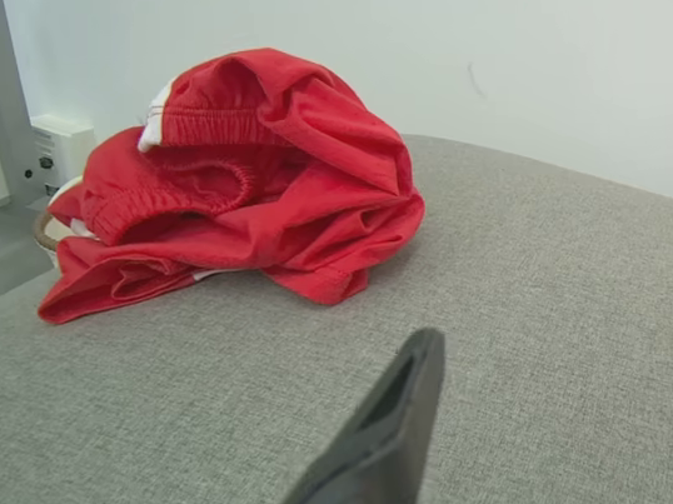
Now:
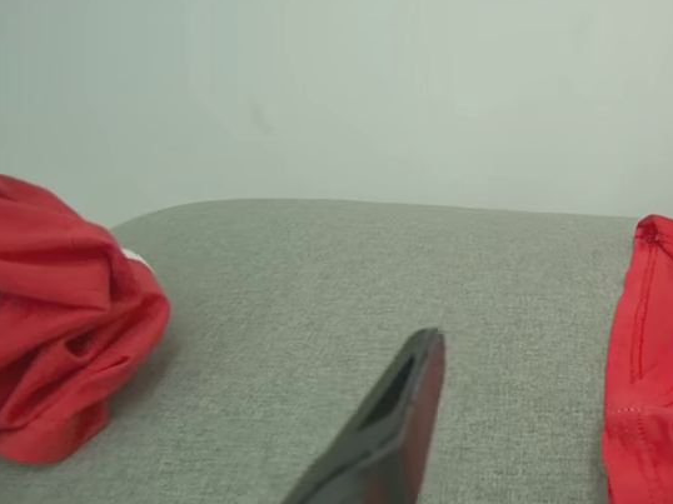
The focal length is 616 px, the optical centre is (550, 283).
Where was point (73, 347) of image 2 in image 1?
[364, 218]
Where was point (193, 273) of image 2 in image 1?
[419, 188]
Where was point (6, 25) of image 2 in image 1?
out of view
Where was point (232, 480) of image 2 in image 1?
[464, 353]
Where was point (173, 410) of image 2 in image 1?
[415, 290]
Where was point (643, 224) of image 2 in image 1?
out of view
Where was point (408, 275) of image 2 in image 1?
[600, 232]
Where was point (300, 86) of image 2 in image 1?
[510, 50]
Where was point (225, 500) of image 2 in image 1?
[459, 367]
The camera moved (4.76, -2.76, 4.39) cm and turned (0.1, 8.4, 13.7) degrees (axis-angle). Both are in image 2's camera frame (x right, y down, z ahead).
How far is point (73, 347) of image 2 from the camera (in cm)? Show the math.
In image 1: (364, 218)
Lens distortion: too large to triangulate
Estimated depth ≈ 23.5 cm
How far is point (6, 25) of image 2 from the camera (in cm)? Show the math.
In image 1: out of view, so can't triangulate
Estimated depth ≈ 56.6 cm
